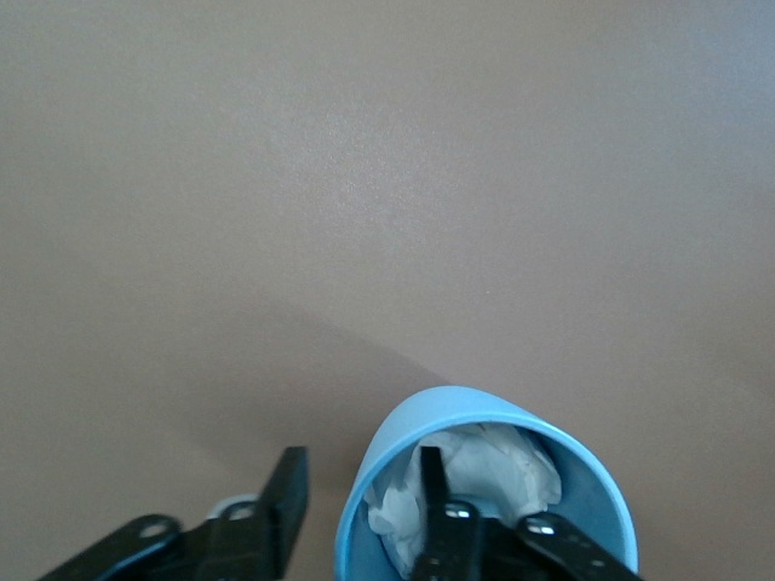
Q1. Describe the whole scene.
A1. A light blue, cup-like container with crumpled white material inside sits at the bottom of the view, against a plain greyish-beige surface. Two black gripper fingers reach in from the bottom edge, one of them overlapping the container's opening. The rest of the surface is empty, with soft shadows and a faint sheen.

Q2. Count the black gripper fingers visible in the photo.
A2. Two gripper fingers

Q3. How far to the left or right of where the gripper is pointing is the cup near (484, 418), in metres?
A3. 0.040m right

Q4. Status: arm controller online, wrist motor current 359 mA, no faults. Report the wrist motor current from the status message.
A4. The wrist motor current is 359 mA.

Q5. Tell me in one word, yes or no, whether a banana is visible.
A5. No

